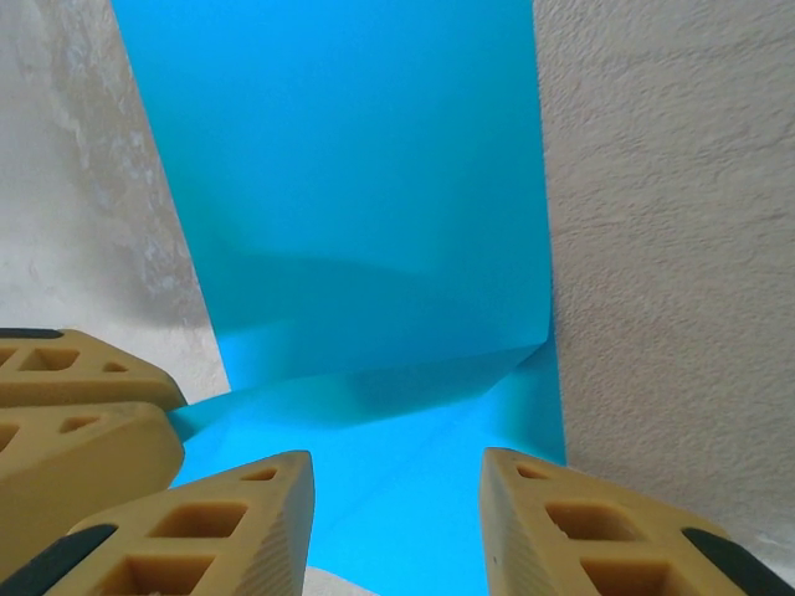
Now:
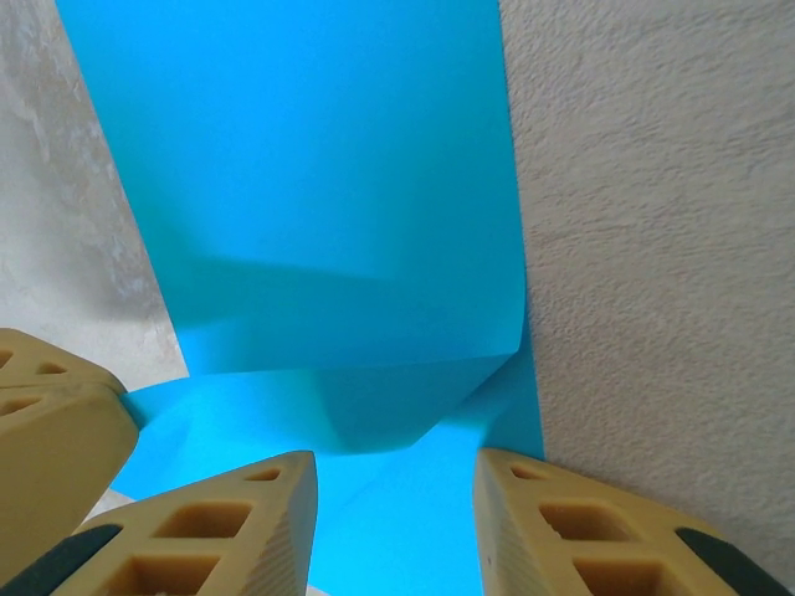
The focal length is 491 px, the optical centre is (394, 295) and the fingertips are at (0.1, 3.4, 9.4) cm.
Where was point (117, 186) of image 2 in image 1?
[155, 191]
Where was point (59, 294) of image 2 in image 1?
[86, 294]
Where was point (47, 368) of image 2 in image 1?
[111, 367]
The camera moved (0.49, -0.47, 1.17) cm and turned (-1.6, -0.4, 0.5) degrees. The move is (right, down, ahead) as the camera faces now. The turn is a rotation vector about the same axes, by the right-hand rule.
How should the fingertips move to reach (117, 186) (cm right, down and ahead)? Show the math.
Match in image 1: (155, 191)
Lens distortion: small
Without the rotation = (155, 191) rotated by (1.6, 0.4, -0.5) degrees = (157, 179)
Shift in x = 157 - 117 = 40 px
Pixels from centre = 157 - 394 = -237 px
Depth = (focal length * move right - pixels from centre * move ahead) / shift = (491 * 0.49 - (-237) * 1.17) / 40 = (240.59 - (-277.29)) / 40 = 517.88 / 40 = 12.9 cm
Right of the camera = (x - centre x) * depth / focal length = (117 - 394) * 12.9 / 491 = -7.3 cm
Down from the camera = (y - centre y) * depth / focal length = (186 - 295) * 12.9 / 491 = -2.9 cm
From the fingertips = (right, down, depth) - fingertips = (-7.3, -2.9, 12.9) - (0.1, 3.4, 9.4) = (-7.4, -6.3, 3.5) cm
If I closed now, would that point be between the fingertips? no
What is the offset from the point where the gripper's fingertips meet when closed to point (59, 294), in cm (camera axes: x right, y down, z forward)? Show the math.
Match in image 1: (86, 294)
Lens distortion: small
Without the rotation = (86, 294) rotated by (1.6, 0.4, -0.5) degrees = (91, 283)
Shift in x = 91 - 59 = 32 px
Pixels from centre = 91 - 394 = -303 px
Depth = (focal length * move right - pixels from centre * move ahead) / shift = (491 * 0.49 - (-303) * 1.17) / 32 = (240.59 - (-354.51)) / 32 = 595.1 / 32 = 18.6 cm
Right of the camera ≈ -12.9 cm
Down from the camera ≈ 0.0 cm
From the fingertips = (right, down, depth) - fingertips = (-12.9, 0.0, 18.6) - (0.1, 3.4, 9.4) = (-13.0, -3.4, 9.2) cm
If I closed now, would that point be between the fingertips? no
